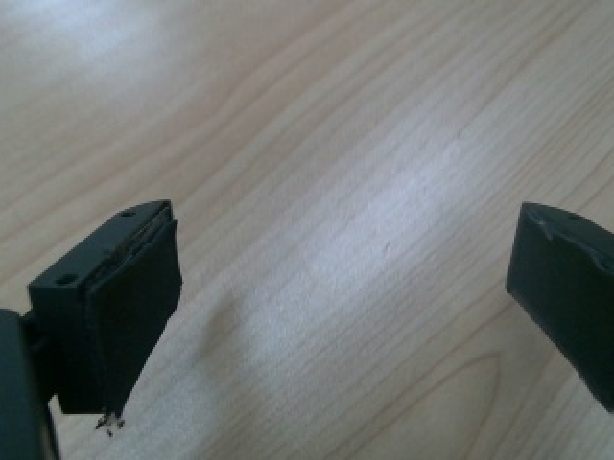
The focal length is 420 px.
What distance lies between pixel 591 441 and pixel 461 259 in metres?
0.055

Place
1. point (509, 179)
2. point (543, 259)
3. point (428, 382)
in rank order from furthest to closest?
1. point (509, 179)
2. point (428, 382)
3. point (543, 259)

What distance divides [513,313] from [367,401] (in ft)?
0.158

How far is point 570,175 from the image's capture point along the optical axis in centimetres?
13.3

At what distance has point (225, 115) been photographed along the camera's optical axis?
0.504 ft

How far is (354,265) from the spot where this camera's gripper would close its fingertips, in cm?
1.7

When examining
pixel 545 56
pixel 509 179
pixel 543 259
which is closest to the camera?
pixel 543 259

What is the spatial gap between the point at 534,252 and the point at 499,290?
33 mm

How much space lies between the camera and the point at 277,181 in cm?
14.0

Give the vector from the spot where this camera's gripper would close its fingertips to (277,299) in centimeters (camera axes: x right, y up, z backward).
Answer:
(-2.2, -1.9, -1.2)

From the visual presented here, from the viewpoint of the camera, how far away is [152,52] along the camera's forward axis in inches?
6.71

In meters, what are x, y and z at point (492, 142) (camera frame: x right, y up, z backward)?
(0.064, 0.030, -0.141)

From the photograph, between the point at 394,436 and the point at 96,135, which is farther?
the point at 96,135

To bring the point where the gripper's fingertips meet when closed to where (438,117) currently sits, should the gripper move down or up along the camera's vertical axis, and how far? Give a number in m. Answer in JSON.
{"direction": "up", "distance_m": 0.042}

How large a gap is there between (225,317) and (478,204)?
86 millimetres

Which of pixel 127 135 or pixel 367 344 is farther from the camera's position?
pixel 127 135

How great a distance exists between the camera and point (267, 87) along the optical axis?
15.8cm

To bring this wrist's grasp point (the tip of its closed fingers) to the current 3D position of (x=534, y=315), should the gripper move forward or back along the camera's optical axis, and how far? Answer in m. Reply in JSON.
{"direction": "back", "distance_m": 0.020}

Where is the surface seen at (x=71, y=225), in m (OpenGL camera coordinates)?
(-0.077, 0.002, -0.138)

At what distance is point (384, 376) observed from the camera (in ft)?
0.366

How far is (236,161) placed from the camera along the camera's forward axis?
0.144m

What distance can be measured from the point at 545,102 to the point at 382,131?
6.0cm

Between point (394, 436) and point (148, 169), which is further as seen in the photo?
point (148, 169)

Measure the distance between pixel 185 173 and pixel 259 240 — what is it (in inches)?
1.48

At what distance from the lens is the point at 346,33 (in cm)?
16.8

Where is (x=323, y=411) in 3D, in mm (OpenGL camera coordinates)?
(4, -48, -109)

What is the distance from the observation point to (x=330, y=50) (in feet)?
0.538
